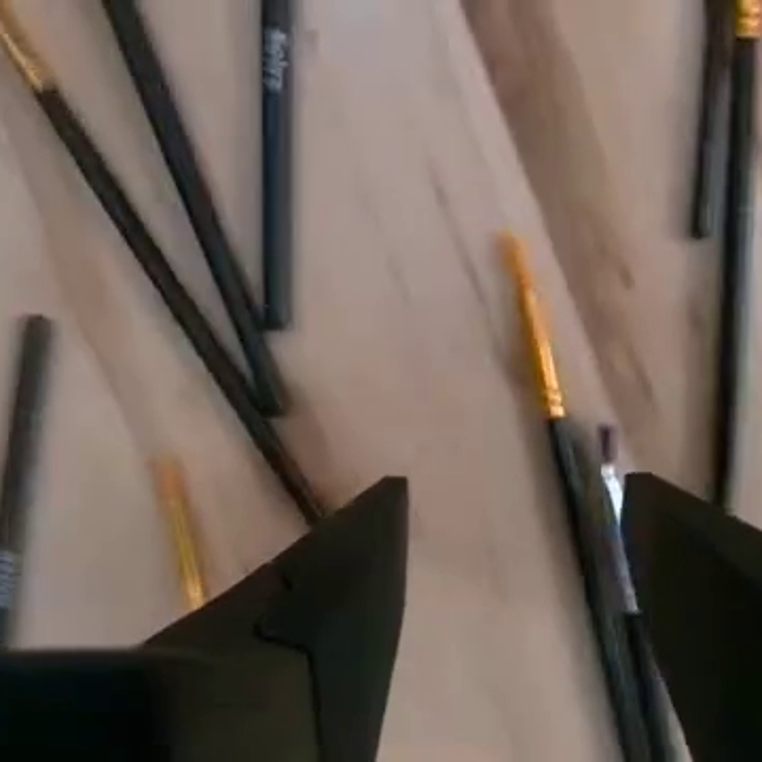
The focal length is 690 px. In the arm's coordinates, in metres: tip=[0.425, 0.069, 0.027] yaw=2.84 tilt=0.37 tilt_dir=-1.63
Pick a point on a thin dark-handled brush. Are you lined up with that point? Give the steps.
Thin dark-handled brush: at (132, 39)
Going straight down, the gripper lands at: (528, 471)
Offset right in the picture ≈ -0.080 m
Offset up in the picture ≈ 0.087 m
Picture right, in the arm's axes = (cos(yaw), sin(yaw)) = (cos(2.84), sin(2.84)) = (-0.955, 0.297)
Picture up, in the arm's axes = (-sin(yaw), cos(yaw)) = (-0.297, -0.955)
Move = offset right × picture right + offset up × picture up = -0.080 × (-0.955, 0.297) + 0.087 × (-0.297, -0.955) = (0.051, -0.107) m
Goal = tip + move = (0.425, 0.069) + (0.051, -0.107) = (0.476, -0.038) m
Distance to move = √(0.051² + (-0.107)²) = 0.119 m
Lined up (within 0.02 m)? 0.119 ≥ 0.02, so no
